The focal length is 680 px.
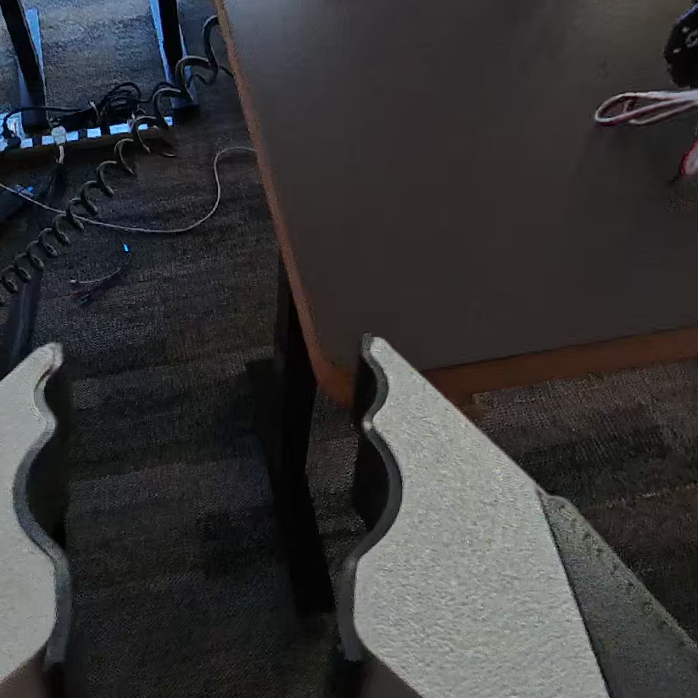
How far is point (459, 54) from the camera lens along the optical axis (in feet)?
1.46

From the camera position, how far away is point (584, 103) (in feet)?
1.41

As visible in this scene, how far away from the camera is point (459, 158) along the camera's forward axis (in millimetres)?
397

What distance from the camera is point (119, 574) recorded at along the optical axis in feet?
4.06

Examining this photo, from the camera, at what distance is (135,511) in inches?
51.54

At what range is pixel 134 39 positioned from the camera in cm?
213.7

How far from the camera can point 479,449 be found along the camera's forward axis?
10.4 centimetres
